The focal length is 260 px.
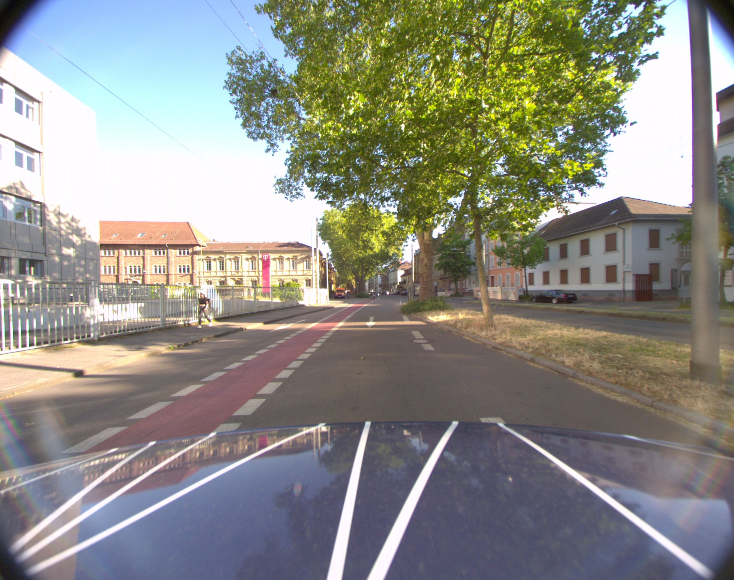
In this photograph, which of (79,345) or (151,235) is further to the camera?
(151,235)

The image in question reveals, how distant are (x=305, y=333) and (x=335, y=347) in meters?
3.41

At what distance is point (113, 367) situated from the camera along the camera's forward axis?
619 centimetres

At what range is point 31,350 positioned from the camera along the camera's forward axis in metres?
7.16

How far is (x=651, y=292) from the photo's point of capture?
2479cm

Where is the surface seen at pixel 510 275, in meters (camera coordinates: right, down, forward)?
(23.59, -2.89, 42.75)

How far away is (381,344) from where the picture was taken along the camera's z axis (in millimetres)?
7836

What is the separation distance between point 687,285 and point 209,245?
71987 mm

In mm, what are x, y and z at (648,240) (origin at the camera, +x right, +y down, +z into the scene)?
(26902, -4987, 24810)

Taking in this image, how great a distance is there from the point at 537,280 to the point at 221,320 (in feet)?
129

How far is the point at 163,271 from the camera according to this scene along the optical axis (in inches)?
2028

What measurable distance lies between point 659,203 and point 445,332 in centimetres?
3681

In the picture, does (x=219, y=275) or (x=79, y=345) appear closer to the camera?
(x=79, y=345)

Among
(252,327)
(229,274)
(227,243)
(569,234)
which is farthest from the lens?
(227,243)

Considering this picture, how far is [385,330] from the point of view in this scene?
1070 cm

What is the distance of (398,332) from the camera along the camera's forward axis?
33.2 feet

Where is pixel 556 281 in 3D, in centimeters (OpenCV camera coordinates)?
(2448, -150, 3347)

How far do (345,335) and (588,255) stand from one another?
107 ft

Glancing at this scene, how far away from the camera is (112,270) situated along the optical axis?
50319mm

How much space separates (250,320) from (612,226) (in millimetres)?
34970

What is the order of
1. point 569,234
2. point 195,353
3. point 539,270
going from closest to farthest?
point 195,353 < point 569,234 < point 539,270

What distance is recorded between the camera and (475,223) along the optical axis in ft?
27.8

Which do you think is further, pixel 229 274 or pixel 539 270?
pixel 229 274
